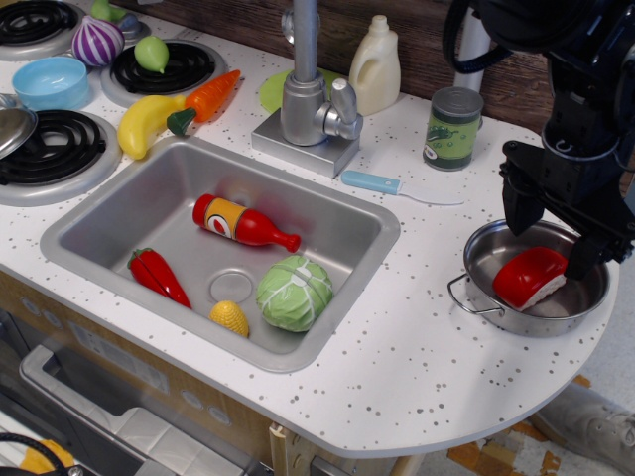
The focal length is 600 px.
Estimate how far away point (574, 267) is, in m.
0.393
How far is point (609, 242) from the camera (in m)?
0.365
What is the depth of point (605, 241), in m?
0.362
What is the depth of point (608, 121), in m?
0.317
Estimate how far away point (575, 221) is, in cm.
38.0
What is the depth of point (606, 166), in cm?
35.3
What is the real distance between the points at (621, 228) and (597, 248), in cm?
1.9
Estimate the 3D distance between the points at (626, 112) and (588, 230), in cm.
9.1
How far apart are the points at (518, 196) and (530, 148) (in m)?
0.033
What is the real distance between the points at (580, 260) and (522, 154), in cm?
7.7
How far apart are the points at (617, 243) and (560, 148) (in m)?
0.077
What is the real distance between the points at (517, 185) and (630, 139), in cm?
7.4
